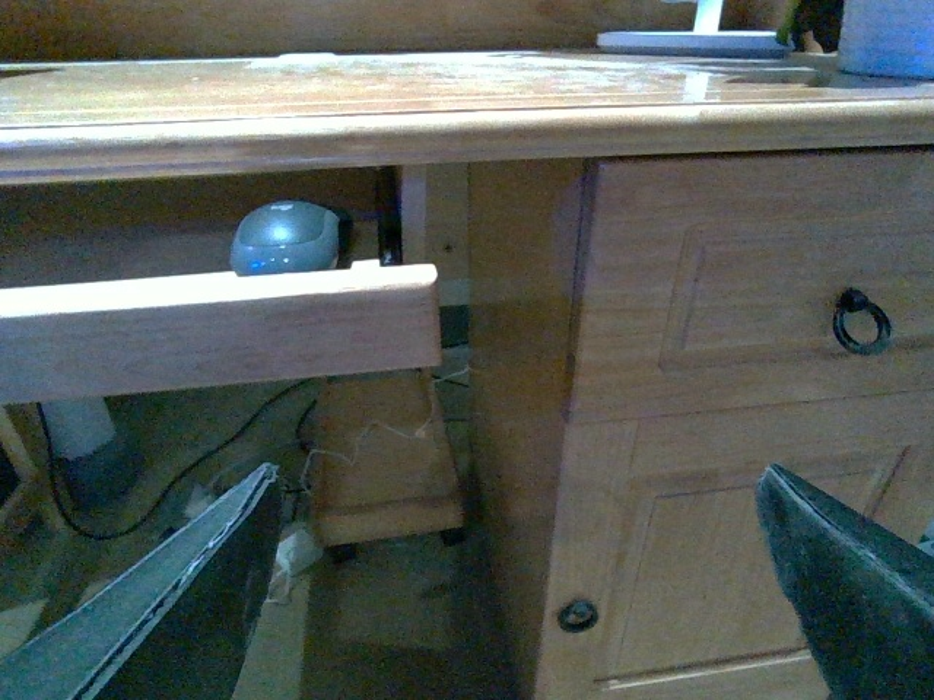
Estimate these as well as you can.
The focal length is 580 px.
How far is the mouse from where the fingertips are? (in millimeters) No need to be exact. Spell it out.
Answer:
two hundred twenty-six millimetres
How far is the drawer @ (718, 261) from where the fingertips are? (in millimeters) No need to be exact. Spell it out.
Answer:
three hundred thirty-three millimetres
